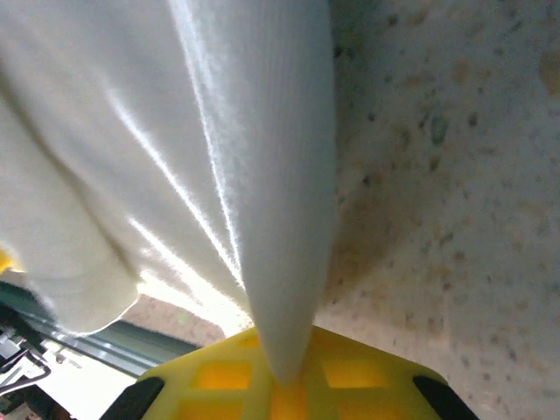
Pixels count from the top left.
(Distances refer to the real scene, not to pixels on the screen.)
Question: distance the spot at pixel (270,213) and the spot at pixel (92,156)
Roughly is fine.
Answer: 6 centimetres

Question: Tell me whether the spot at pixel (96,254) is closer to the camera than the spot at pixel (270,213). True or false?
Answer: false

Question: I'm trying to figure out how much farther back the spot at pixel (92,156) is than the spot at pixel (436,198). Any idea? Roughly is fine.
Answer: 3 centimetres

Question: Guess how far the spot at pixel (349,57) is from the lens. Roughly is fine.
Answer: 6 centimetres

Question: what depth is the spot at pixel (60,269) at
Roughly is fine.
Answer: 12 centimetres

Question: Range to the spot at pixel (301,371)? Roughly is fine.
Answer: 7 centimetres

